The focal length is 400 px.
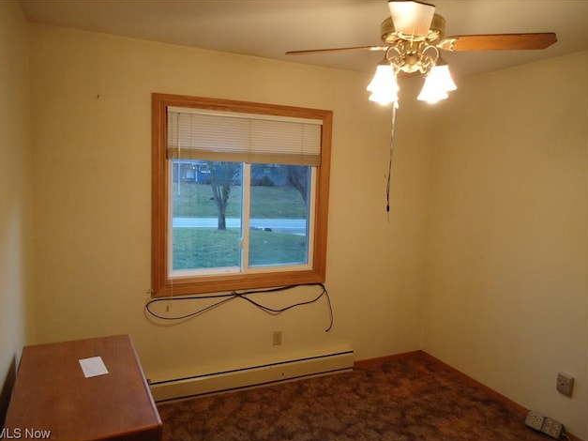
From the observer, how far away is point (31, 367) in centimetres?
178

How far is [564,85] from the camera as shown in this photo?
2.55 m

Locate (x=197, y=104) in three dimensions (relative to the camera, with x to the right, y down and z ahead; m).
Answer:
(-0.64, -0.77, 2.69)

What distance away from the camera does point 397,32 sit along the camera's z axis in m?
1.51

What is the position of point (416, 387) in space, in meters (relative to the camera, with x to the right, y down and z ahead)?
(0.95, 1.29, 3.14)

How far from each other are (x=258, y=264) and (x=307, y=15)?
1.77m

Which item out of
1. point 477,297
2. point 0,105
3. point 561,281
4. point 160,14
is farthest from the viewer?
point 477,297

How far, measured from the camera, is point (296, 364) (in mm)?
3113

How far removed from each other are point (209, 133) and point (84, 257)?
44.5 inches

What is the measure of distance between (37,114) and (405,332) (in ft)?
10.6

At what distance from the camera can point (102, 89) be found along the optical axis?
97.3 inches

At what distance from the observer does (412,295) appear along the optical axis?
11.8ft

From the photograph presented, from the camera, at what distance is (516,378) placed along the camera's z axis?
288 cm

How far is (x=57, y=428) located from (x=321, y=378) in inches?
84.3

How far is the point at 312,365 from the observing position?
3.17m

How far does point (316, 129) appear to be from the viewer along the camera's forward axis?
3094 millimetres

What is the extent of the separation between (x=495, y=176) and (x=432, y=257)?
2.96 feet

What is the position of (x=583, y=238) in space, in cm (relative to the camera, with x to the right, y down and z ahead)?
(176, 11, 247)

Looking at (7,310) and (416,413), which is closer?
(7,310)

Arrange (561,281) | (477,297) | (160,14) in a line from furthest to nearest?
1. (477,297)
2. (561,281)
3. (160,14)

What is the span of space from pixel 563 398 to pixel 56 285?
327 cm

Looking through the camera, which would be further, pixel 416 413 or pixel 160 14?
pixel 416 413

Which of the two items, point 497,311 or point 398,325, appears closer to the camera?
point 497,311
